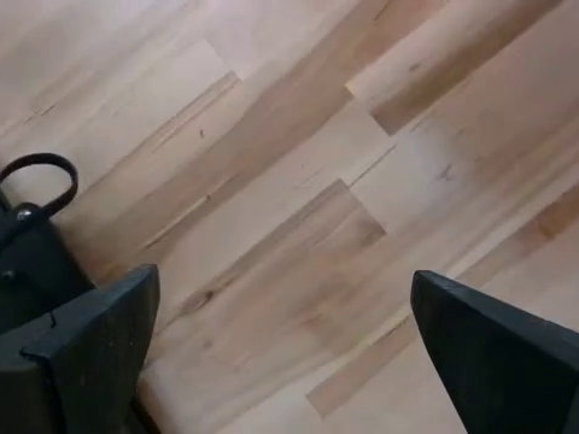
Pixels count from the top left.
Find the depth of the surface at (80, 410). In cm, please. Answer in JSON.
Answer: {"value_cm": 6.5}
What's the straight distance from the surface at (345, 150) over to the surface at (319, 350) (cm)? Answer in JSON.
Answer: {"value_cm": 12.3}
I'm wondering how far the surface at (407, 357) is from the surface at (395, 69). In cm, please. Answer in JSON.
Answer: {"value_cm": 17.7}
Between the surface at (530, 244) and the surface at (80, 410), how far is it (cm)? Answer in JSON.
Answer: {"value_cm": 24.7}
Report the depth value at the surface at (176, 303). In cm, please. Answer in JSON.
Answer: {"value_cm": 23.9}
